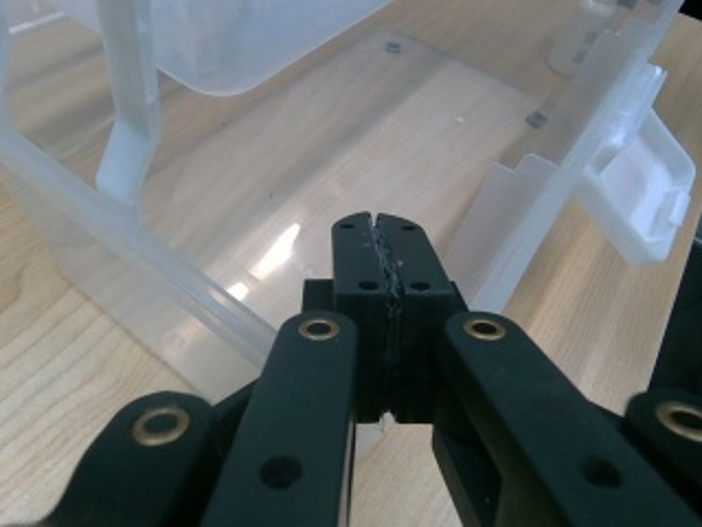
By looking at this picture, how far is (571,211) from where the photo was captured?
283mm

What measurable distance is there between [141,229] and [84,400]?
0.359 feet

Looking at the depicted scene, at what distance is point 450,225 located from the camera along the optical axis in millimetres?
263

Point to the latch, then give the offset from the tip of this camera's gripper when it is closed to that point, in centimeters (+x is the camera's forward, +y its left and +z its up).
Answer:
[643, 185], offset (8.8, -11.5, 3.4)

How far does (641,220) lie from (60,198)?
20.1cm

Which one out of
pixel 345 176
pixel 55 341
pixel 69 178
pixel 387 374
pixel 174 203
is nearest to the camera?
pixel 387 374

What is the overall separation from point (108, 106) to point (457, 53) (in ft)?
0.84

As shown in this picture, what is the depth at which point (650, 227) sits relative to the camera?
18.9 centimetres

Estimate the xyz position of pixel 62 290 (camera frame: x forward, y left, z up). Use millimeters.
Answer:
(207, 128, -12)

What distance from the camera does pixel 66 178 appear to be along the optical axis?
11.6 cm

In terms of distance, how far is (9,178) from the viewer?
16.7 centimetres

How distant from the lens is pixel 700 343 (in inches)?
10.51

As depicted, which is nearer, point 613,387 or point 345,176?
point 613,387

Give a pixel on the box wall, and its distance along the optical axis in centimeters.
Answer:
(145, 264), 10.7 centimeters

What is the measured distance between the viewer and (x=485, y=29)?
15.82 inches

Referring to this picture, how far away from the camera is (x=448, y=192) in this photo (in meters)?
0.28

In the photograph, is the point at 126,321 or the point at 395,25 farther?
the point at 395,25

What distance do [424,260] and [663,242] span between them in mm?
132

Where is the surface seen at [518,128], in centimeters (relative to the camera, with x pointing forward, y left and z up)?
(32.4, -11.3, 9.1)
